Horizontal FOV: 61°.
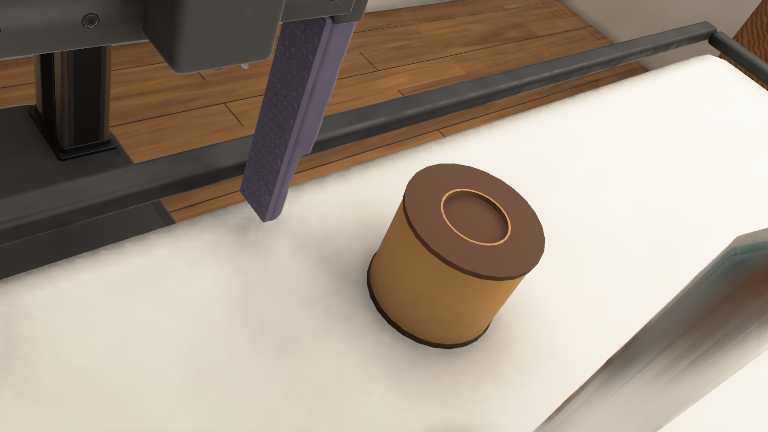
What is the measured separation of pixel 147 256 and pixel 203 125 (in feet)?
4.75

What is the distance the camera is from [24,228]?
288 millimetres

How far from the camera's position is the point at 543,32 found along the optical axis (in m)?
2.73

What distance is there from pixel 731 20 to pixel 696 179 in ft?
7.79

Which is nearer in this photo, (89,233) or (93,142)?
(89,233)

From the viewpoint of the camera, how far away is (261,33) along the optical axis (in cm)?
18.4

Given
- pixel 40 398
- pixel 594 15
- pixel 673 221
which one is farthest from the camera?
pixel 594 15

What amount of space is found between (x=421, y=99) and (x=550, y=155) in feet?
0.35

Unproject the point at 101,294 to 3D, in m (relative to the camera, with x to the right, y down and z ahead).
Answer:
(-0.124, 0.035, 0.290)

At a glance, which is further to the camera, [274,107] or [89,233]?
[89,233]

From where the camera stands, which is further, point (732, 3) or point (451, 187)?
point (732, 3)

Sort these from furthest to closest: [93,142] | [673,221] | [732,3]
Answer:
[732,3]
[93,142]
[673,221]

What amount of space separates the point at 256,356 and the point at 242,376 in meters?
0.01

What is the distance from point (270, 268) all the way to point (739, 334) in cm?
22.2

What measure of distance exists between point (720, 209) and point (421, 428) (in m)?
0.33

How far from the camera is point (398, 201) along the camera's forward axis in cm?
39.3

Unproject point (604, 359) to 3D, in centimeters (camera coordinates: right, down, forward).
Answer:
(12.0, 7.8, 35.9)

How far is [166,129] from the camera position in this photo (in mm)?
1640

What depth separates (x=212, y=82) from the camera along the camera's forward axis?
1822 millimetres

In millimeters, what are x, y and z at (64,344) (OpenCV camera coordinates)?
(-131, 53, 269)

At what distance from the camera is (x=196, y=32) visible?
0.17 m

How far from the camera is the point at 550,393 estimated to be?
0.33 meters

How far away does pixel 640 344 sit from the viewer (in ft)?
0.60
